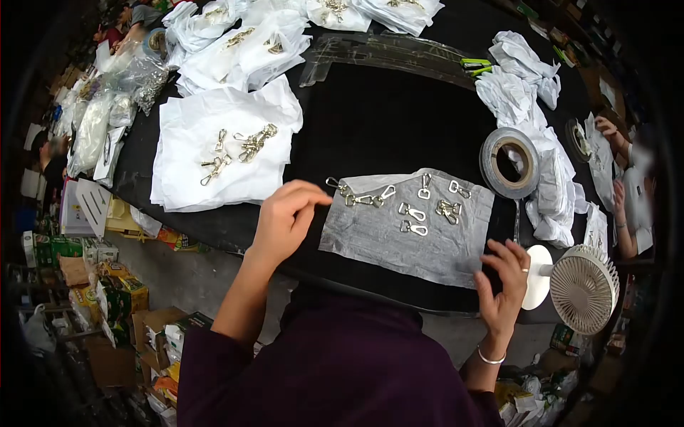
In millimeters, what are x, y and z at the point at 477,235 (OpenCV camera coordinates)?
(262, 44, 343)

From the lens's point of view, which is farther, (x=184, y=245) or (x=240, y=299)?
(x=184, y=245)

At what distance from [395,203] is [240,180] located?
0.893 feet

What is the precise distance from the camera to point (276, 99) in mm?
341

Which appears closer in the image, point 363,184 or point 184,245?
point 363,184

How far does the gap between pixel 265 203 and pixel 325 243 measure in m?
0.13

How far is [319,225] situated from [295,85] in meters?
0.32

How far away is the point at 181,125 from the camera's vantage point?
0.35 meters

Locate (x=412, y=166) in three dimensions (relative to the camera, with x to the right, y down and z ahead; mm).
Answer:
(174, -103, 469)

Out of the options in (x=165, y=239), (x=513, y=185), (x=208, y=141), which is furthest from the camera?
(x=165, y=239)

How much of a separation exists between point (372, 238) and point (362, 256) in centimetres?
3.4

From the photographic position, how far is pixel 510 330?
210mm

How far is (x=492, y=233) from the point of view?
1.118 feet

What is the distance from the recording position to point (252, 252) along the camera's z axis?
28.7 cm

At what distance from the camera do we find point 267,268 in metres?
0.28

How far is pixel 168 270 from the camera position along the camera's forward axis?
1188 mm

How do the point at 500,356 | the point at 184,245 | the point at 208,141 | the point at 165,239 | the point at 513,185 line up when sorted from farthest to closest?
the point at 184,245, the point at 165,239, the point at 208,141, the point at 513,185, the point at 500,356

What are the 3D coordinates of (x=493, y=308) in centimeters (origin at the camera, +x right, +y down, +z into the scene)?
(21.4, 13.1, 21.7)

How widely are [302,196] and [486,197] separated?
0.34 meters

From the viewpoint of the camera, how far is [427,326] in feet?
3.36

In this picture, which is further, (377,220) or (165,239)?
(165,239)

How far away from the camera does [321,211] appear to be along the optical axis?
0.37 metres

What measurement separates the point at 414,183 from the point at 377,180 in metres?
0.07
